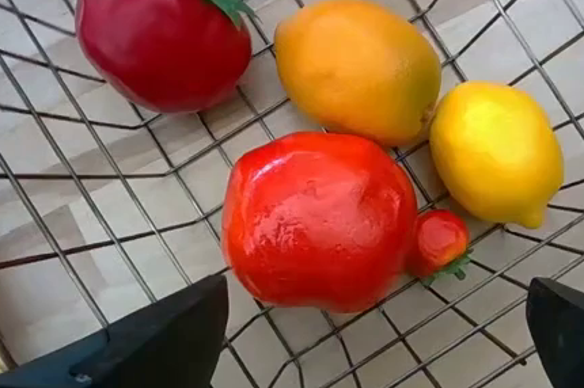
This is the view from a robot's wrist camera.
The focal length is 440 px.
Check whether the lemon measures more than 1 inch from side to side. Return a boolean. true
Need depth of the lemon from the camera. 7.0 inches
